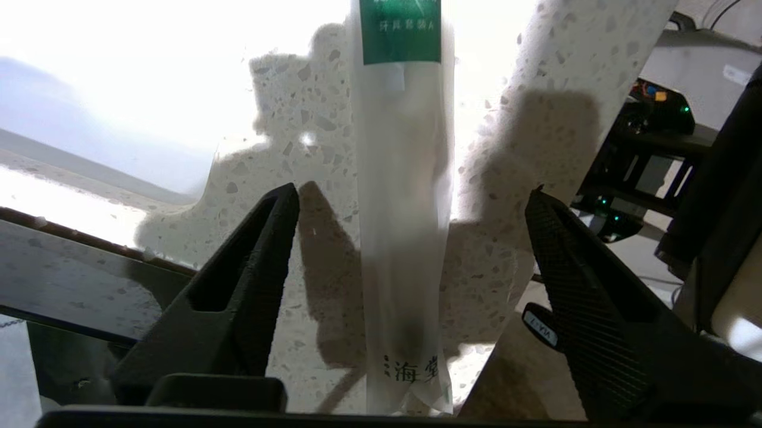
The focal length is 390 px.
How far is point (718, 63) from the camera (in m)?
0.725
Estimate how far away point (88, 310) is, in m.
0.105
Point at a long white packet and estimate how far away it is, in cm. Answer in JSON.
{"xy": [400, 33], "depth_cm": 10.9}
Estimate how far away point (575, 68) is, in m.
0.131
